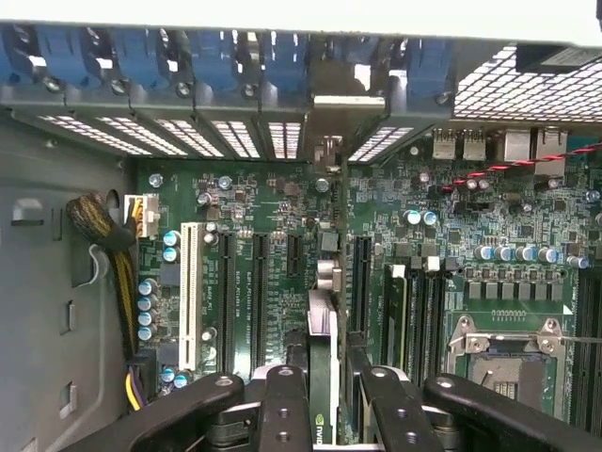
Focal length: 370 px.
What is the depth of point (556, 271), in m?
0.231
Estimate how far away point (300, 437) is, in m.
0.073
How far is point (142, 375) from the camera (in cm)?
20.7
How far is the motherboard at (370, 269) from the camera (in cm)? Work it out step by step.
Actual size ≈ 27.9 cm
Endpoints: (139, 255), (590, 283)
Apparent size = √((590 - 139)² + (283 - 255)²) = 452 px
Depth = focal length · actual size / apparent size = 370 · 27.9 / 452 = 22.8 cm
